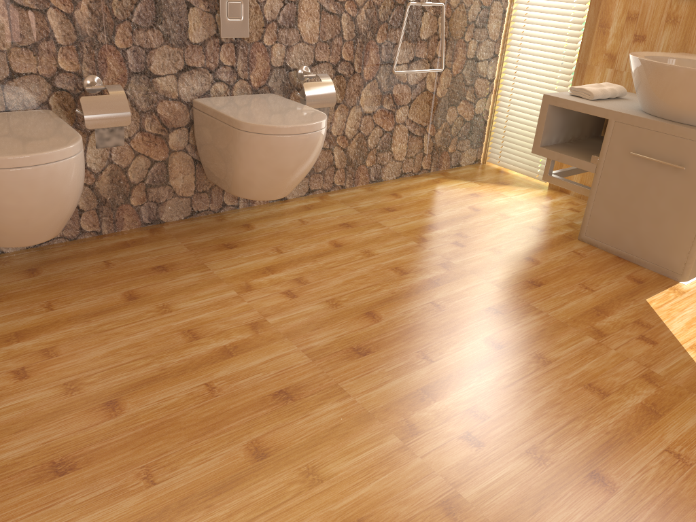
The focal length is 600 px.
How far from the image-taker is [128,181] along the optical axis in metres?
2.32

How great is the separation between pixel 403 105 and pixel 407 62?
21cm

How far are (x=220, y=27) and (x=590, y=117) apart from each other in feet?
5.73

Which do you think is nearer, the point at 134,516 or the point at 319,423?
the point at 134,516

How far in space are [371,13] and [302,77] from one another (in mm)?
451

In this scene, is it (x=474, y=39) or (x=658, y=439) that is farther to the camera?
(x=474, y=39)

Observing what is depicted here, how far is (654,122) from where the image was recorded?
2.29 m

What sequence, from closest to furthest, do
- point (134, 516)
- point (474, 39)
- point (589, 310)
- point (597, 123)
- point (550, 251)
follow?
1. point (134, 516)
2. point (589, 310)
3. point (550, 251)
4. point (597, 123)
5. point (474, 39)

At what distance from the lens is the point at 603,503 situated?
1324 millimetres

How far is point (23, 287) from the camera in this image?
1.98m

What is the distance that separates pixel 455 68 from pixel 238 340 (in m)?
2.04

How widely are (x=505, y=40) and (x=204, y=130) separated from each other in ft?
6.10

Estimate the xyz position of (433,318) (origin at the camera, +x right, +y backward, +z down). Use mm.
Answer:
(280, -1979, 189)

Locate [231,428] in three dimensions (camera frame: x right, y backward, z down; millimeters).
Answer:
(-282, -1456, 405)

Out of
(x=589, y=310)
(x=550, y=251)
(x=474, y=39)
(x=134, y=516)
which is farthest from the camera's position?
(x=474, y=39)

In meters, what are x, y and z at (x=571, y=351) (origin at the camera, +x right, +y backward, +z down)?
(0.69, -1.86, 0.28)

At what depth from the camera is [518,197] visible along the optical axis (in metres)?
3.12

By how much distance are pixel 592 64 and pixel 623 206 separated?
35.1 inches

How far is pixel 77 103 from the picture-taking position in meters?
2.10

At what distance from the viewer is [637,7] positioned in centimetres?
272

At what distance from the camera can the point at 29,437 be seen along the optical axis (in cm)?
139

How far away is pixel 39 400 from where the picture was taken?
1498 mm

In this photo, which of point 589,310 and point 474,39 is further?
point 474,39
